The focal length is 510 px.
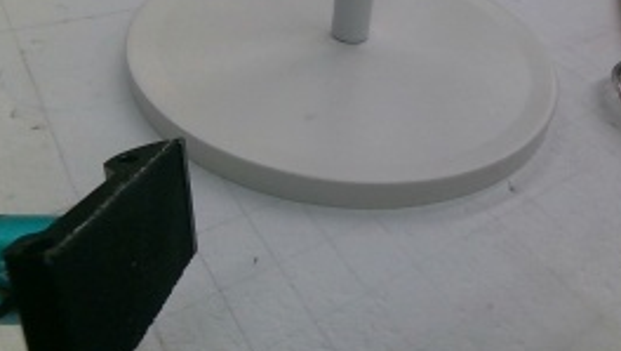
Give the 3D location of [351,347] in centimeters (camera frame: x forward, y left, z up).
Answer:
(15.3, -1.2, -5.0)

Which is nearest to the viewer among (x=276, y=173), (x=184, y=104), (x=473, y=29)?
(x=276, y=173)

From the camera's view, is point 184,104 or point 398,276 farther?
point 184,104

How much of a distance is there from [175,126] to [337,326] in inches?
3.91

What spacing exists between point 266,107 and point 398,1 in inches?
4.93

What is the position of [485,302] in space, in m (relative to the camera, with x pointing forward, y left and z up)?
(0.165, -0.057, -0.042)

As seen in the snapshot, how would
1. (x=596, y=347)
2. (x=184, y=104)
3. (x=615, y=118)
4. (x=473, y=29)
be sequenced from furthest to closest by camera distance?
(x=473, y=29)
(x=615, y=118)
(x=184, y=104)
(x=596, y=347)

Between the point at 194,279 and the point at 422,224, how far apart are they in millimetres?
81

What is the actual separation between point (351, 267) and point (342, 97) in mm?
80

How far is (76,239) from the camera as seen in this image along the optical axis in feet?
0.211

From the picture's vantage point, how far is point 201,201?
0.190m

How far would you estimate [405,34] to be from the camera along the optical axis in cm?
26.2

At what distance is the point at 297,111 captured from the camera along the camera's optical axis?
0.212 meters

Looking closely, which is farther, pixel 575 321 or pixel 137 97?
pixel 137 97

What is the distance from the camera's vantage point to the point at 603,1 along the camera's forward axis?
33.8 cm

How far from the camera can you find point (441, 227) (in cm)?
18.6

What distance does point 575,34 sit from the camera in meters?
0.299

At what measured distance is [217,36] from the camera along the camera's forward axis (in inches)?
9.82

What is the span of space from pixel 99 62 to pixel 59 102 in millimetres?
32

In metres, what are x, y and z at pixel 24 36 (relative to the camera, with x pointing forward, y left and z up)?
(0.257, 0.137, 0.068)

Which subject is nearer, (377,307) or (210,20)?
(377,307)

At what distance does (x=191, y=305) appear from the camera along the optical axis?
161 mm

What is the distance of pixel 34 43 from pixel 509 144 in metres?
0.225
